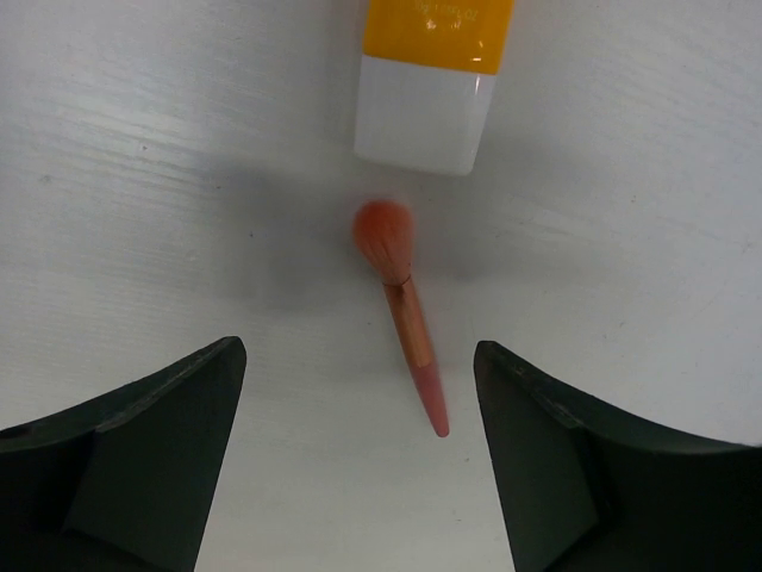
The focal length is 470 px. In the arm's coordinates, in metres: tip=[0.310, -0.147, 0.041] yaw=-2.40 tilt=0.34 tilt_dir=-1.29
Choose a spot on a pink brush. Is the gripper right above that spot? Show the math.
Pink brush: pixel (405, 316)
Where the gripper would land: (351, 303)
Offset right in the picture ≈ 0.019 m
Offset up in the picture ≈ -0.003 m
Picture right, in the arm's axes = (cos(yaw), sin(yaw)) = (cos(-2.40), sin(-2.40)) = (-0.737, -0.675)
Picture up, in the arm's axes = (-sin(yaw), cos(yaw)) = (0.675, -0.737)
Move = offset right × picture right + offset up × picture up = 0.019 × (-0.737, -0.675) + (-0.003) × (0.675, -0.737) = (-0.016, -0.011) m
New position = tip + move = (0.310, -0.147) + (-0.016, -0.011) = (0.294, -0.158) m
Distance to move = √((-0.016)² + (-0.011)²) = 0.019 m
Lined up (within 0.02 m)? 0.019 < 0.02, so yes
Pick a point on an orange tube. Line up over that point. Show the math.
Orange tube: pixel (429, 84)
Where the gripper would land: (351, 303)
Offset right in the picture ≈ 0.019 m
Offset up in the picture ≈ 0.076 m
Picture right, in the arm's axes = (cos(yaw), sin(yaw)) = (cos(-2.40), sin(-2.40)) = (-0.737, -0.675)
Picture up, in the arm's axes = (-sin(yaw), cos(yaw)) = (0.675, -0.737)
Move = offset right × picture right + offset up × picture up = 0.019 × (-0.737, -0.675) + 0.076 × (0.675, -0.737) = (0.037, -0.069) m
New position = tip + move = (0.310, -0.147) + (0.037, -0.069) = (0.347, -0.216) m
Distance to move = √(0.037² + (-0.069)²) = 0.078 m
Lined up before the move (within 0.02 m)? 0.078 ≥ 0.02, so no
